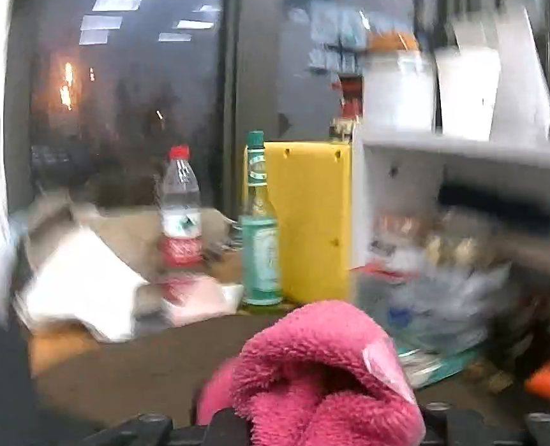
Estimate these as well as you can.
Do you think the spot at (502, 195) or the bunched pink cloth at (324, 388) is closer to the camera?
bunched pink cloth at (324, 388)
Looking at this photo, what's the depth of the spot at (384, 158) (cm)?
53.5
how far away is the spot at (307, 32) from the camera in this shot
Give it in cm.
121.7
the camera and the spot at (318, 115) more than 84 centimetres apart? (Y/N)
Y
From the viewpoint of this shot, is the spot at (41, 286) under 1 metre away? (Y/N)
Y
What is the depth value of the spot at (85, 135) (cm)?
98.1
